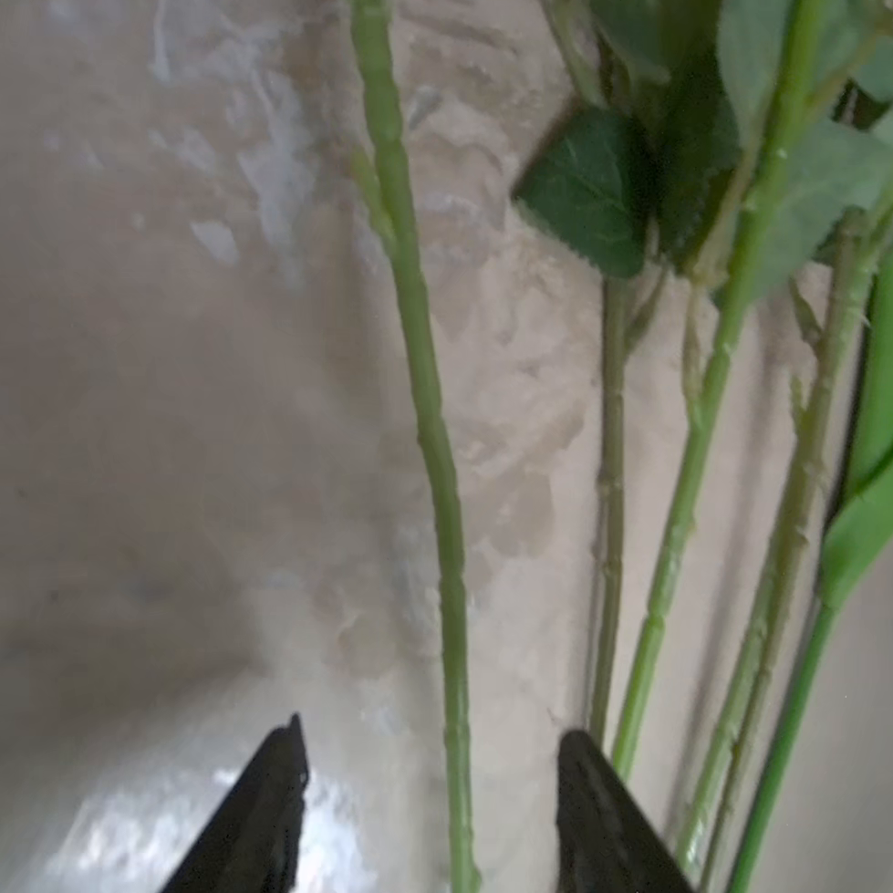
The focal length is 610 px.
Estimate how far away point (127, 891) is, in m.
0.099
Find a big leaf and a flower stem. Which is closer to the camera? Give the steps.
Big leaf: pixel (586, 192), depth ~ 12.8 cm
Flower stem: pixel (367, 16), depth ~ 10.6 cm
Comparison: 10.6 < 12.8
Closer to the camera: flower stem
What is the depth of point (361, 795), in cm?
12.0
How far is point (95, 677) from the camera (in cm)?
9.4
